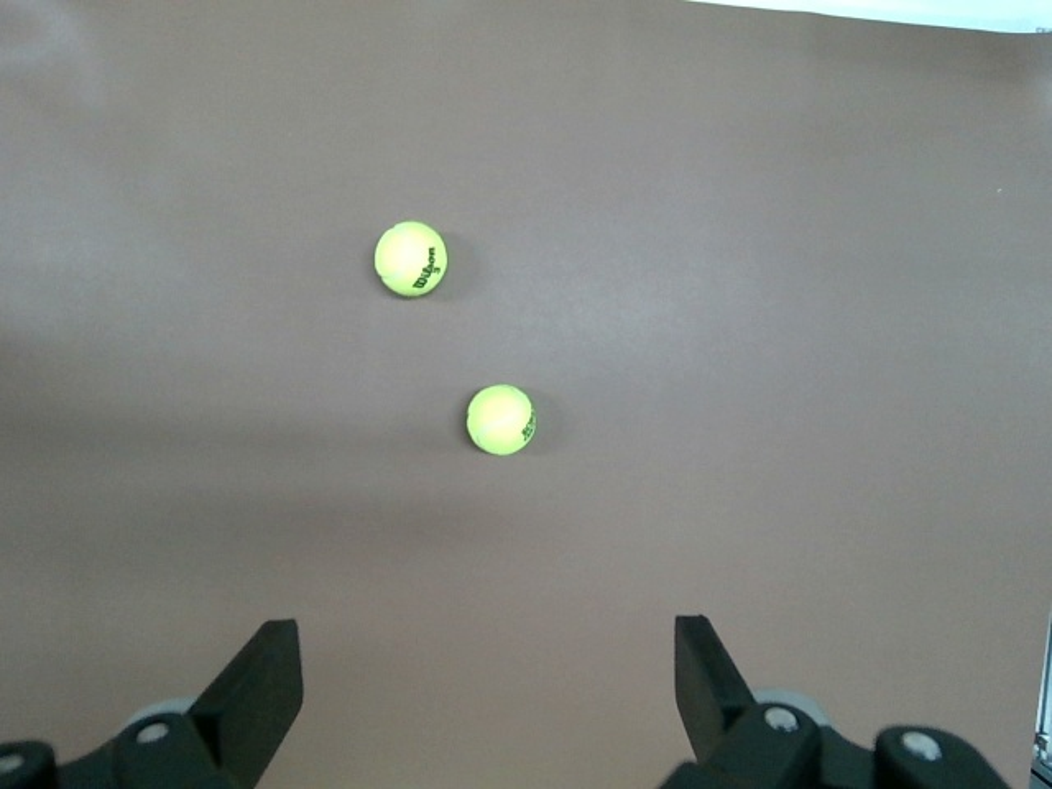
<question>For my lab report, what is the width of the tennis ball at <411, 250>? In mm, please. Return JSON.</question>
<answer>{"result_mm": 65}</answer>
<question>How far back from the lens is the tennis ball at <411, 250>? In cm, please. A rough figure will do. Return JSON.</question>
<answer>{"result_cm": 58}</answer>
